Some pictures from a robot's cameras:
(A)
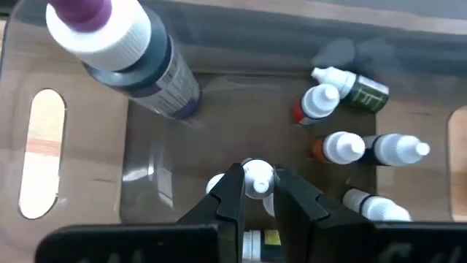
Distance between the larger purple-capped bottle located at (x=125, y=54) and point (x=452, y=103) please 208 mm
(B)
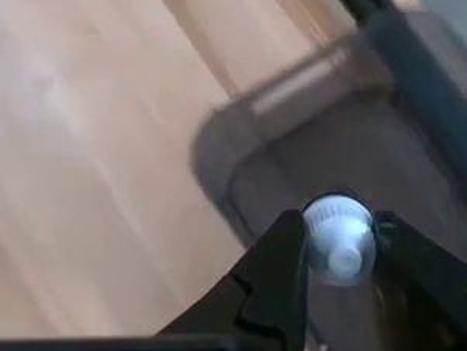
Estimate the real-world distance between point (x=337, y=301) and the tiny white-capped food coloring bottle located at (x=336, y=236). 196 mm
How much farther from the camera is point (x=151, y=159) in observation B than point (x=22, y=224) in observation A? 133 mm
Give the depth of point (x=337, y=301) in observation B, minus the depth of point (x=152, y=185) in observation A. 114 mm
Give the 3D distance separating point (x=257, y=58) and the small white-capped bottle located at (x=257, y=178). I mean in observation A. 101 mm
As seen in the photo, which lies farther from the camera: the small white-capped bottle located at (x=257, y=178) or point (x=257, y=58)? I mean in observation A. point (x=257, y=58)
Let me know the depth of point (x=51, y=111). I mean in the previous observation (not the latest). 171 mm
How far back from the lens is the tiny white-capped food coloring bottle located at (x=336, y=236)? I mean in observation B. 95 mm
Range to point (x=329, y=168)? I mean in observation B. 292 mm
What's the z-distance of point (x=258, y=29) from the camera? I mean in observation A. 155 mm
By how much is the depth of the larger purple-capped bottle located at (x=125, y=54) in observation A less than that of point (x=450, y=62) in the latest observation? 211 mm
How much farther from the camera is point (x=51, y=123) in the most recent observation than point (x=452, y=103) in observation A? 139 mm
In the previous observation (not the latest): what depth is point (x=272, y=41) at 158 mm
